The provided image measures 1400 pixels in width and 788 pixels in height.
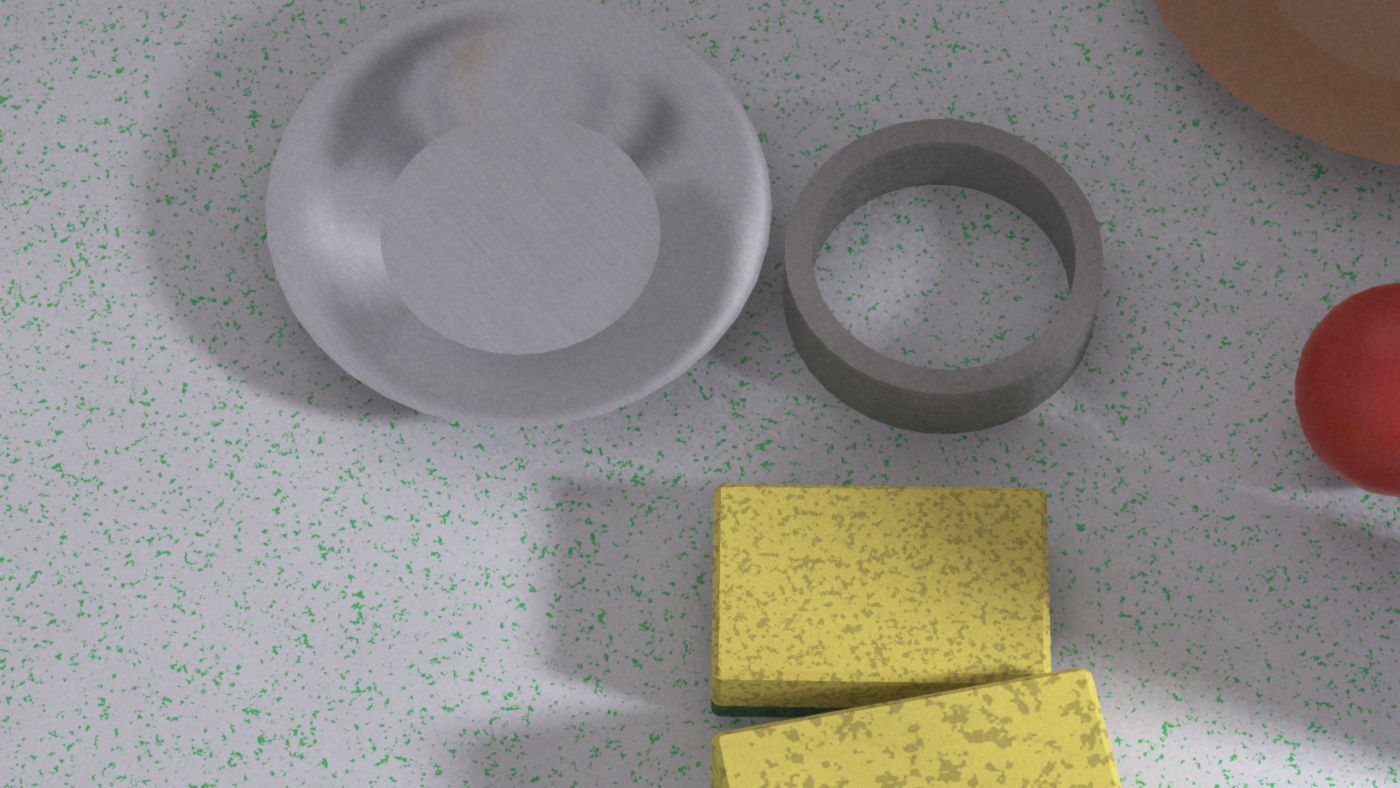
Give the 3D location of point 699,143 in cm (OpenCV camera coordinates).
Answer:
(0.0, -7.4, 140.6)

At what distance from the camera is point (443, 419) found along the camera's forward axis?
1376 millimetres

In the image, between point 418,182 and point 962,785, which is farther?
point 418,182

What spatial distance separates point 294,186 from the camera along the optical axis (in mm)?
1393

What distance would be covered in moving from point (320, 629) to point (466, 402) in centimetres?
7.7

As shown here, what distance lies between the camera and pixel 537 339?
138.4 centimetres

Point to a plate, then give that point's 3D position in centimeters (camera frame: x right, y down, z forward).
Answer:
(518, 211), at (-5.3, -5.4, 140.5)

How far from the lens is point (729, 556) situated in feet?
4.346

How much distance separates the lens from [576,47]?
142.0cm

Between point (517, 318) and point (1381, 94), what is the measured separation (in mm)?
266

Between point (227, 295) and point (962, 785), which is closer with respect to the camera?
point (962, 785)

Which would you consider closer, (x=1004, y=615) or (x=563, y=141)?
(x=1004, y=615)

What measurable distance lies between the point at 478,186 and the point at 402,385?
0.078m

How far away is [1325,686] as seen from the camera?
52.61 inches

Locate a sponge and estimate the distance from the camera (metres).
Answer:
[873, 594], 1.319 metres

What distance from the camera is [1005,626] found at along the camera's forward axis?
1315 millimetres

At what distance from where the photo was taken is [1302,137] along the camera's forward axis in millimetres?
1423

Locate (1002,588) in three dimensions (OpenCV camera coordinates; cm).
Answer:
(8.4, 5.4, 132.0)

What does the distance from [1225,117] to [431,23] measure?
0.238 m
